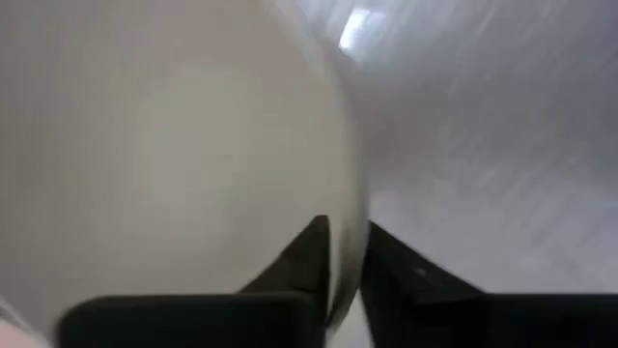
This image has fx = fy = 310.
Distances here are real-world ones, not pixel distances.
The distance from the spot at pixel (288, 133) to the spot at pixel (560, 20) is eleven centimetres.
The distance from the camera to the spot at pixel (560, 20) is twelve centimetres.
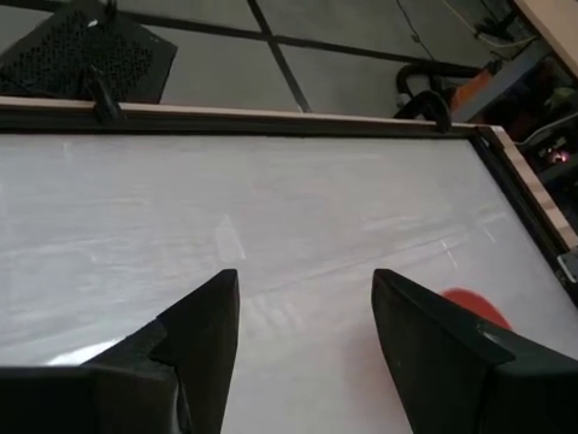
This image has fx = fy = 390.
The distance from the spot at pixel (418, 244) to the spot at pixel (69, 324) is forty-eight centimetres.
The distance from the camera to the spot at pixel (418, 244) is sixty centimetres.
